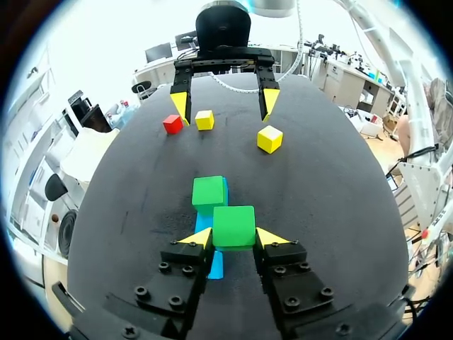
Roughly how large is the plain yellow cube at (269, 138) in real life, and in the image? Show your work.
Physical size ≈ 4.2 cm
Edge pixels: (263, 150), (275, 128)
Apparent size = √((275 - 263)² + (150 - 128)²) = 25 px
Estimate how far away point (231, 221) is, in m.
0.106
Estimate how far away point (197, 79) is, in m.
0.549
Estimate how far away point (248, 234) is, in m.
0.100
